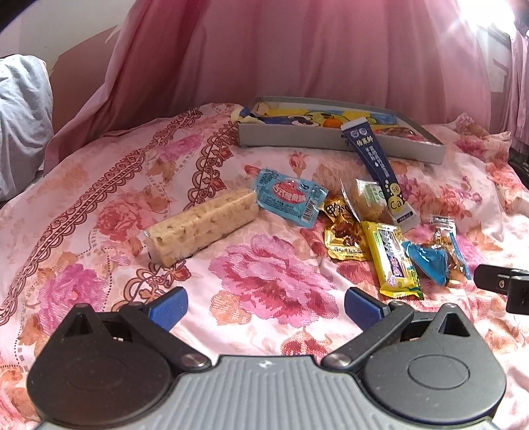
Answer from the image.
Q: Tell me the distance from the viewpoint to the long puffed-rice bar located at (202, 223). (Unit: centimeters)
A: Around 23.8 cm.
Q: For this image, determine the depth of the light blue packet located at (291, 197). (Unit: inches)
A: Around 11.7 in.
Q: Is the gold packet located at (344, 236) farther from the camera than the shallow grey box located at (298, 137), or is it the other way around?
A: The shallow grey box.
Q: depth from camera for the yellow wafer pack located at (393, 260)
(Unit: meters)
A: Around 0.236 m.
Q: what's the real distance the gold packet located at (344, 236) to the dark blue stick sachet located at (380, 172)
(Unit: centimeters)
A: Around 11.0 cm.
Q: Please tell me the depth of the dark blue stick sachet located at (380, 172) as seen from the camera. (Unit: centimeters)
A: Around 30.1 cm.
